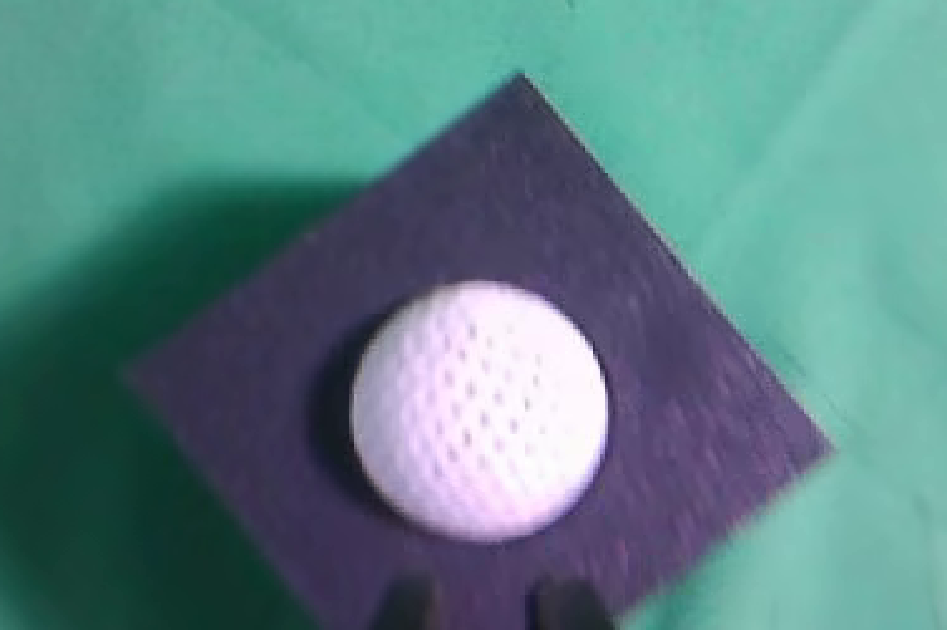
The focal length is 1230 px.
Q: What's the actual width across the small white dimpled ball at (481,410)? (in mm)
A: Roughly 40 millimeters
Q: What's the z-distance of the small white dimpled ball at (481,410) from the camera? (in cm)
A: Roughly 18.2 centimeters
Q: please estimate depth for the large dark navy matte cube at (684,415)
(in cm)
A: Roughly 19.7 centimeters
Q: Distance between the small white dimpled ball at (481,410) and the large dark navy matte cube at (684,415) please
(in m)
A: Roughly 0.036 meters
